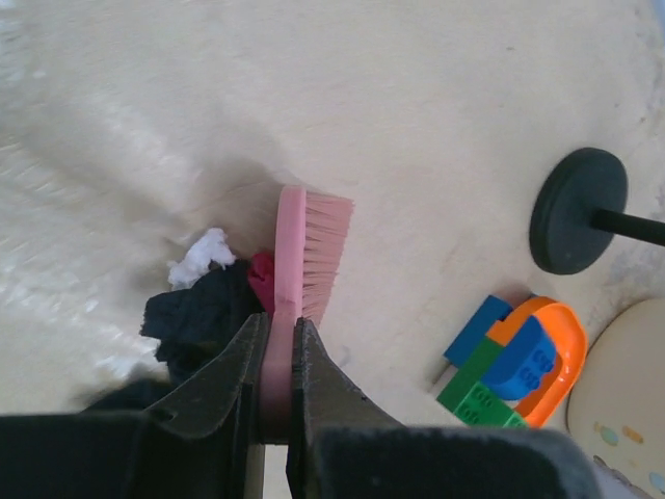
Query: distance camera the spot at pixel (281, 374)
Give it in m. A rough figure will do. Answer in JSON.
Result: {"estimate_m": 0.10}
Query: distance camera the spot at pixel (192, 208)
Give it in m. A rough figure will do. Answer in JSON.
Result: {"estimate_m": 0.23}
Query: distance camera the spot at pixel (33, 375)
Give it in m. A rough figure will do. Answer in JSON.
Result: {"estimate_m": 0.21}
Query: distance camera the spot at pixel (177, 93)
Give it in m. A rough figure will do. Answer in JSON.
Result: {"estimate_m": 0.21}
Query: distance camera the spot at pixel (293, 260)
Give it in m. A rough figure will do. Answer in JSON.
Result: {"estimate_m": 0.18}
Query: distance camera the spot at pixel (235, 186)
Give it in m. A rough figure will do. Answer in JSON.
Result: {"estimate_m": 0.23}
